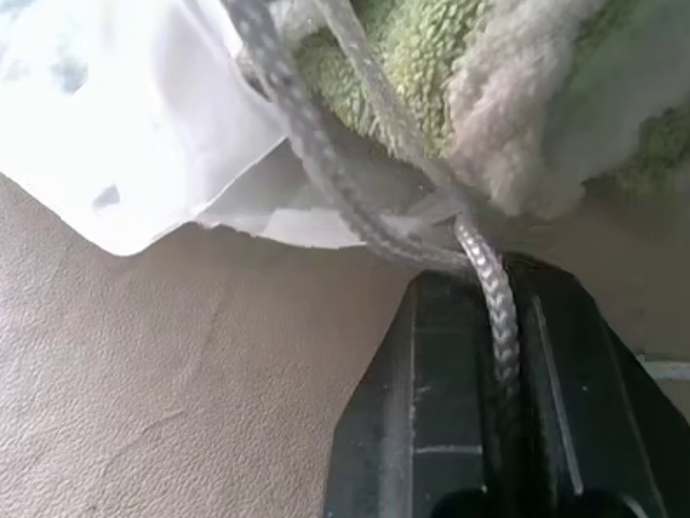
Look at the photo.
[request] How much distance separates the camera from pixel <501, 120>?
[reply] 6.6cm.
[request] How much distance separates the camera from pixel <376, 393>?
[reply] 6.7cm.
[request] How much distance separates the camera from pixel <555, 169>?
[reply] 7.2cm.
[request] How much distance separates the camera from pixel <652, 393>?
[reply] 6.5cm.
